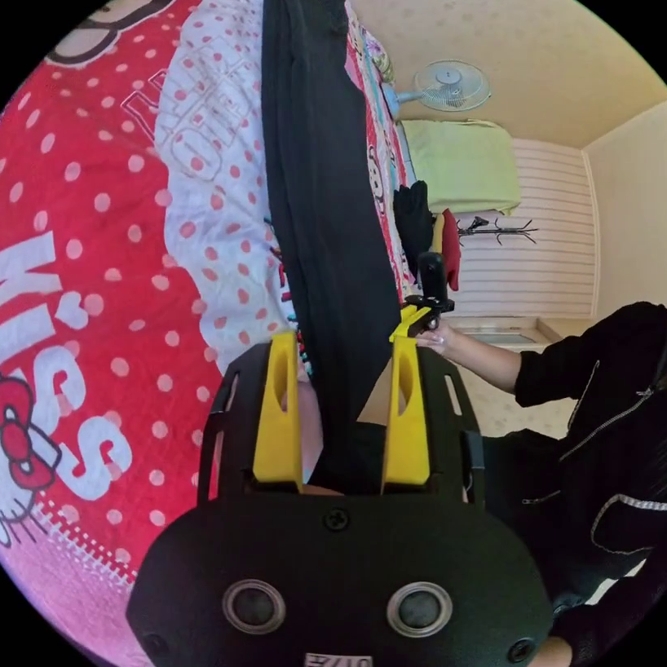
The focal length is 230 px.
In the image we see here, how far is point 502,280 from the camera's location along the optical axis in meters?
2.006

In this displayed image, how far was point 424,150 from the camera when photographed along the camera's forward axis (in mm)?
1553

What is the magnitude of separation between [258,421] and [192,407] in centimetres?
5.5

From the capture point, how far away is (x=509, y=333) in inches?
80.91

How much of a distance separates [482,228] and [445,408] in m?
2.422

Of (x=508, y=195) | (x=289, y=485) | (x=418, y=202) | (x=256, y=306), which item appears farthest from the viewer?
(x=508, y=195)

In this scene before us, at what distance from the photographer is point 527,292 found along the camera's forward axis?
194.6 centimetres

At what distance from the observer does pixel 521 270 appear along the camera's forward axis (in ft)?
6.178

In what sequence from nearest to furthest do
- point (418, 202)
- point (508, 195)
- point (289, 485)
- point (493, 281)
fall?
point (289, 485) → point (418, 202) → point (508, 195) → point (493, 281)

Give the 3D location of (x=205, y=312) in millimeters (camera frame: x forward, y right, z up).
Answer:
(116, -70, 12)

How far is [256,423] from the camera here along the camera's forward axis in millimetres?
75

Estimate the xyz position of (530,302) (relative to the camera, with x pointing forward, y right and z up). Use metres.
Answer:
(1.971, 2.178, 0.371)

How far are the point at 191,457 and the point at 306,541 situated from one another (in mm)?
90

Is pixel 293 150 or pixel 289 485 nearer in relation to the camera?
pixel 289 485

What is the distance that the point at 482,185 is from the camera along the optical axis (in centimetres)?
153.5

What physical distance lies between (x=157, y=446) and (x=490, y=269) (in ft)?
8.787

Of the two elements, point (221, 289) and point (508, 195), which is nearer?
point (221, 289)

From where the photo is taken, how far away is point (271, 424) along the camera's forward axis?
0.246 ft

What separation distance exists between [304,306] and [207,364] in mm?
98

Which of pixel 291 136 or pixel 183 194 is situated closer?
pixel 183 194

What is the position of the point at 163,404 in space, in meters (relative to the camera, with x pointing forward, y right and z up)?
(0.090, -0.081, -0.033)

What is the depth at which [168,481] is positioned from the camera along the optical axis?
0.269 feet

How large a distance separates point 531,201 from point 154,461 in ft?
9.675
